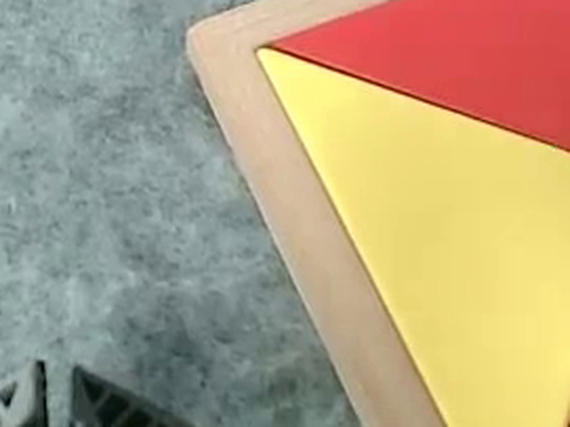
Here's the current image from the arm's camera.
Query: Given 100 mm, is the spot at pixel (232, 320) nearer the camera than that? Reply YES or NO.
Result: NO.
Query: Tell me if the spot at pixel (232, 167) is beyond 300 mm from the camera. Reply YES or NO.
Result: NO.
Query: i need the depth for the spot at pixel (226, 400)
Roughly is fine.
Result: 171 mm.
Query: Between the spot at pixel (165, 266) and the spot at pixel (232, 167), how far is it? Roughly is fine.
Result: 23 mm.
